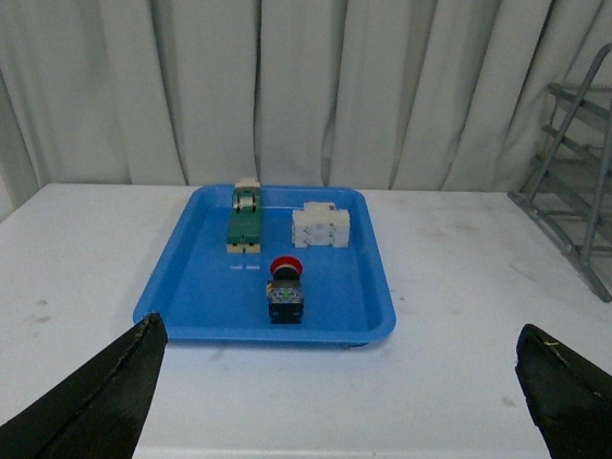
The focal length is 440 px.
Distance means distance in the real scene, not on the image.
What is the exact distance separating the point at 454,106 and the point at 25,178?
691 millimetres

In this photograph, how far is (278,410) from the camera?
0.377 meters

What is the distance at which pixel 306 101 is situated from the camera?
0.662 meters

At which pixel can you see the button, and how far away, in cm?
(286, 291), 46.4 cm

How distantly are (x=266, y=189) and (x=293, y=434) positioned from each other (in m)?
0.406

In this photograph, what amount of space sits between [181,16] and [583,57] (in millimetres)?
570

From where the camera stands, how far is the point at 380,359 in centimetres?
43.2

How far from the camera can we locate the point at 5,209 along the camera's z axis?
64.3 cm

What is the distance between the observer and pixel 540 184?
0.670 meters

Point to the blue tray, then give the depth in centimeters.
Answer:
(198,277), 53.3 centimeters

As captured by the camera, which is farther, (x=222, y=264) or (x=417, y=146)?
(x=417, y=146)

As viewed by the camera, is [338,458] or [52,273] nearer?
[338,458]

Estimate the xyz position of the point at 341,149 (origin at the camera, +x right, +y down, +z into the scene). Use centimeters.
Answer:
(5.7, -12.8, 70.5)

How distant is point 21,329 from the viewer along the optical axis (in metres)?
0.447

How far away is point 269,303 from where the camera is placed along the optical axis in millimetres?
462

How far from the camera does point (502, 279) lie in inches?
21.62

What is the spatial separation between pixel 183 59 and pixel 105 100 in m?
0.149

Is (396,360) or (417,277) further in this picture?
(417,277)

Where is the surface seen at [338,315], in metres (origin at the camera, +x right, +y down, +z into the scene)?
(0.035, 0.095, 0.480)
